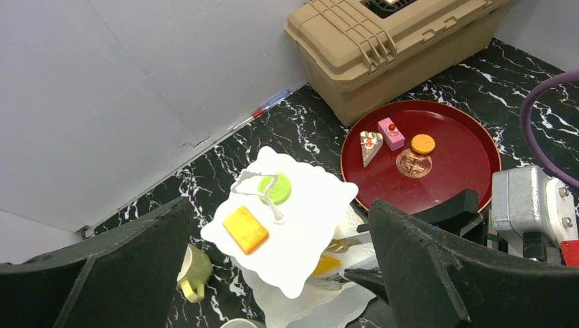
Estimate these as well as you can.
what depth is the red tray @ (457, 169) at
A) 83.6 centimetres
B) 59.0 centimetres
B
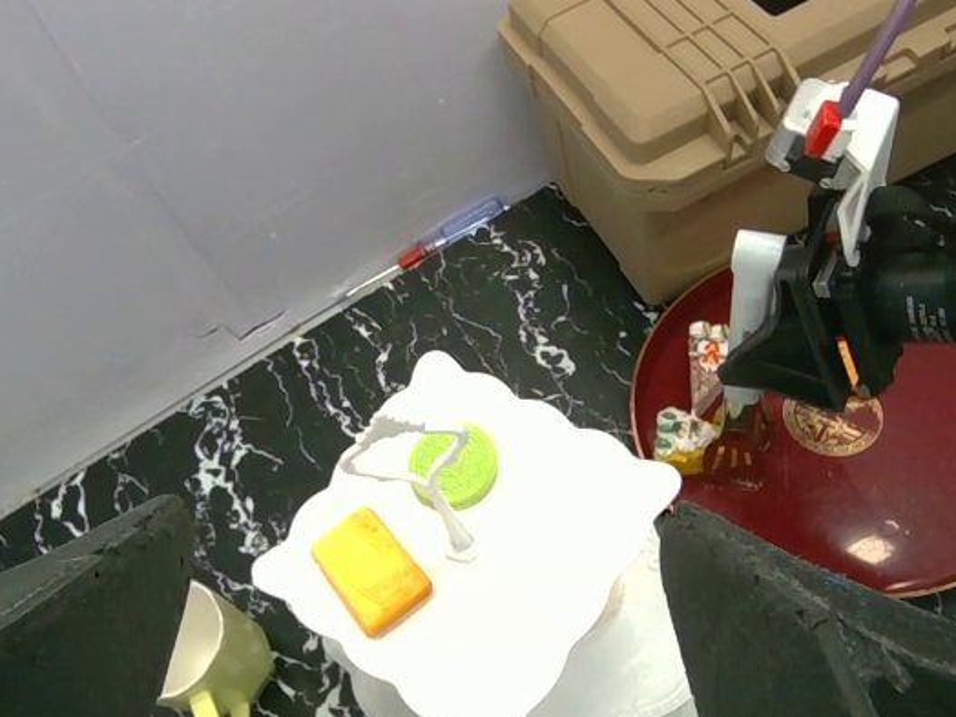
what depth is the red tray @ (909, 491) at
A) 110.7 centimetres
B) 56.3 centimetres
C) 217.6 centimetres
B
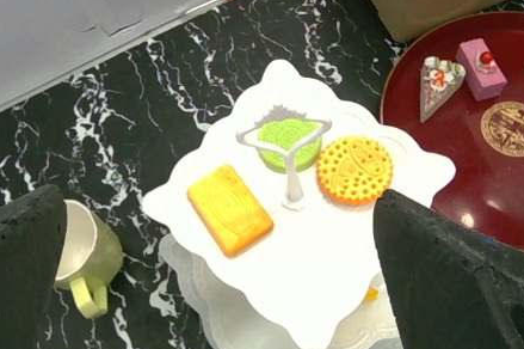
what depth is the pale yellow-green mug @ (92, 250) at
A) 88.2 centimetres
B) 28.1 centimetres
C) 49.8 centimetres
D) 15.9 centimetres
C
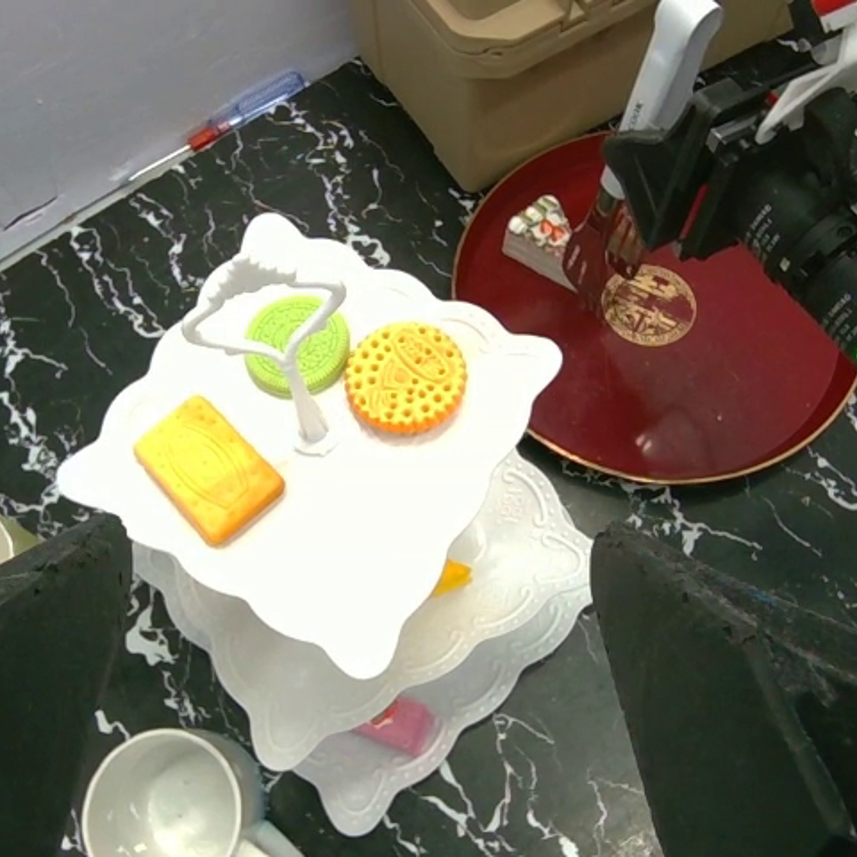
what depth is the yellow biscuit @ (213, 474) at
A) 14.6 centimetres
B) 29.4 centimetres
B
